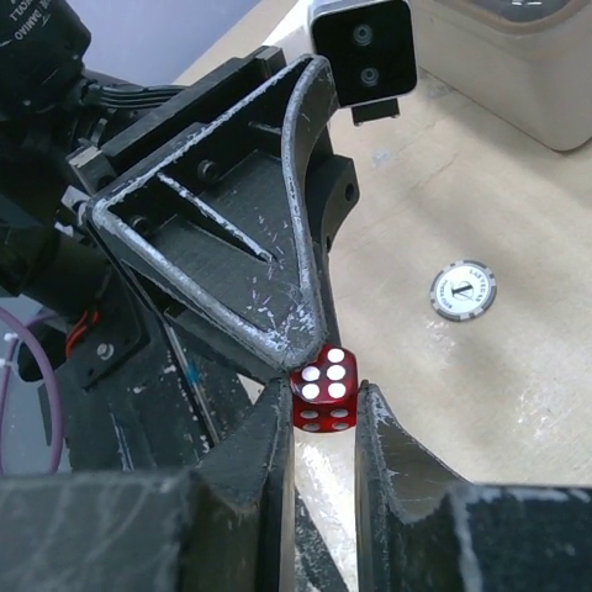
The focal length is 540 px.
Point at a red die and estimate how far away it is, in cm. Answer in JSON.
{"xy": [323, 382], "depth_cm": 13.3}
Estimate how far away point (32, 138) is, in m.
0.242
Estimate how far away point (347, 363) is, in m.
0.136
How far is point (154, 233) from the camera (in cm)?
17.0
